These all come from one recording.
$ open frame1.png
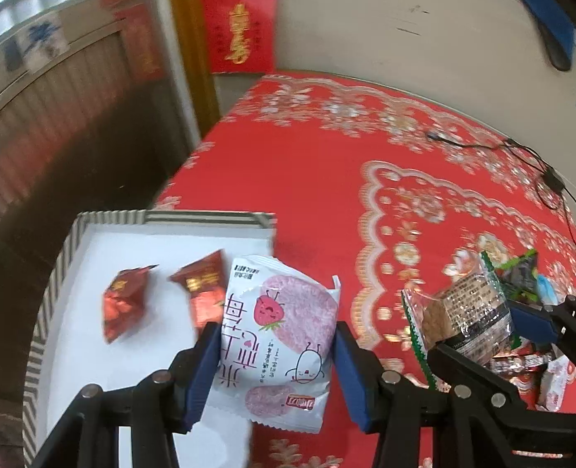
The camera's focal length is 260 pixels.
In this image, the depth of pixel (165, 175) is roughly 22.2 inches.
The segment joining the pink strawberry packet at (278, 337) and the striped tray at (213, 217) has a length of 5.5 inches.
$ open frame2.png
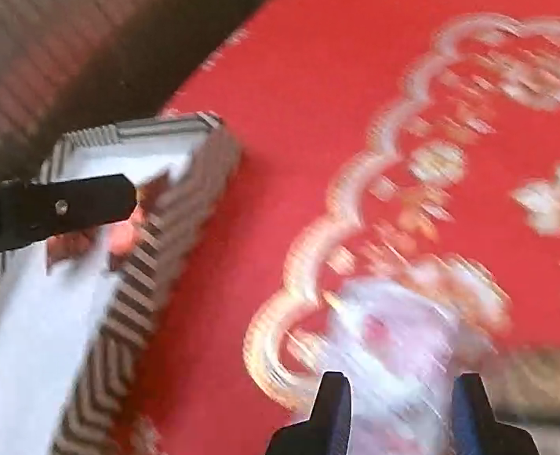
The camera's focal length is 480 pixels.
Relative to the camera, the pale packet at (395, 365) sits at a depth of 6.6 inches.
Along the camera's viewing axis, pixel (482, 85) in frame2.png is 9.9 inches out.
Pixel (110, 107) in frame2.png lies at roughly 22.9 inches from the camera.
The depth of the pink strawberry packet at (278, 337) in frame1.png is 4.0 inches.
